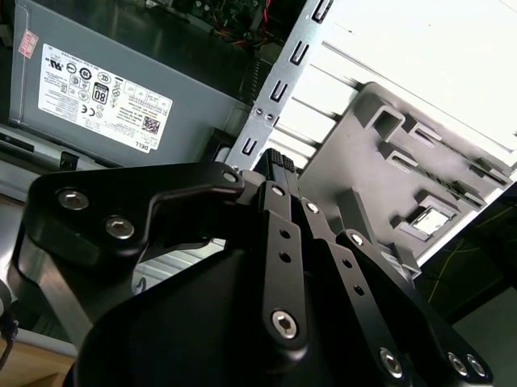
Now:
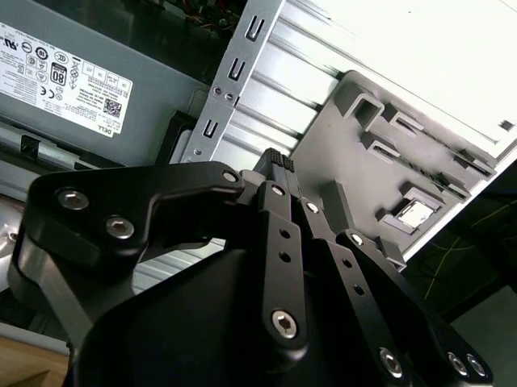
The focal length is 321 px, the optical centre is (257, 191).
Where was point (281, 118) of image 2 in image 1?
[300, 128]
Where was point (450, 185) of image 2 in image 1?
[466, 194]
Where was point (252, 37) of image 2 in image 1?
[296, 61]
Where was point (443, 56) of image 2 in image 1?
[461, 68]
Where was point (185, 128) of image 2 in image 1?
[223, 146]
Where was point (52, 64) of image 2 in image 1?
[95, 83]
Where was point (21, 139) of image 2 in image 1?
[61, 155]
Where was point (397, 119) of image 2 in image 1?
[416, 130]
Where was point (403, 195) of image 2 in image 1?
[419, 203]
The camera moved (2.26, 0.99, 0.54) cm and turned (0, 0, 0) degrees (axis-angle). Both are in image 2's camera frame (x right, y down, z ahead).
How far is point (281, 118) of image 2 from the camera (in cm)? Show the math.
In image 1: (300, 128)
Lens distortion: small
Without the rotation = (300, 128) rotated by (0, 0, 0) degrees = (300, 128)
Parallax in x = 300 - 281 = 19 px
Pixels from centre = 300 - 257 = 43 px
Depth = (focal length * move right - pixels from centre * move ahead) / parallax = (321 * 2.26 - 43 * 0.54) / 19 = (725.46 - 23.22) / 19 = 702.24 / 19 = 37.0 cm
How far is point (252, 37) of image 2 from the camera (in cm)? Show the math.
In image 1: (296, 61)
Lens distortion: small
Without the rotation = (296, 61) rotated by (0, 0, 0) degrees = (296, 61)
Parallax in x = 296 - 252 = 44 px
Pixels from centre = 296 - 257 = 39 px
Depth = (focal length * move right - pixels from centre * move ahead) / parallax = (321 * 2.26 - 39 * 0.54) / 44 = (725.46 - 21.06) / 44 = 704.4 / 44 = 16.0 cm
